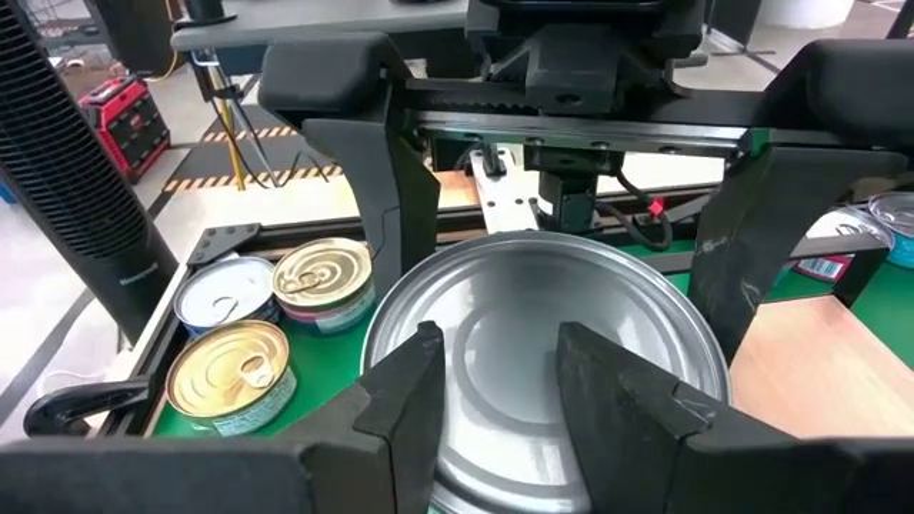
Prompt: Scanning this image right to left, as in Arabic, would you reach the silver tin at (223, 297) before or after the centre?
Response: after

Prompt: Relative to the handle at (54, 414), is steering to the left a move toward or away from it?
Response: toward

